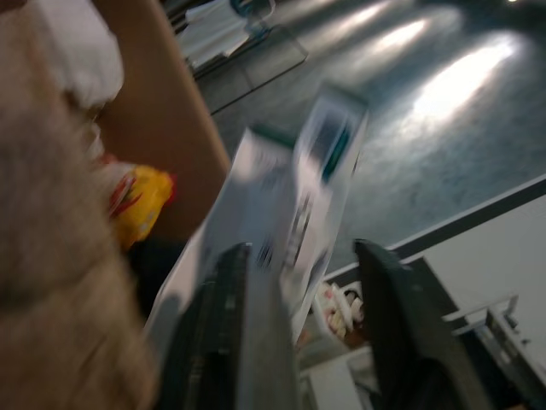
Need to know if point x=174, y=372 is further from the camera than point x=297, y=296. -> no
How far off is point x=207, y=328 from point x=194, y=341 in metres? -> 0.004
Looking at this photo, what's the depth of point x=207, y=328 in metres? -> 0.074
how far away is point x=194, y=325 from the camera in this shot
Use metres. -> 0.075
